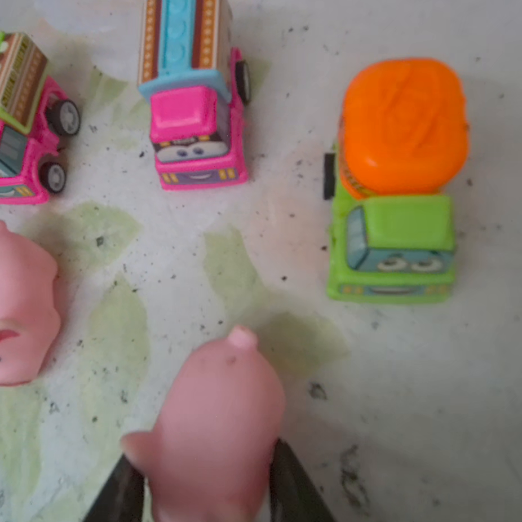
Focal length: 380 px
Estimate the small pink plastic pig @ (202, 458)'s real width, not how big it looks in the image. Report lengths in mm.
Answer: around 29 millimetres
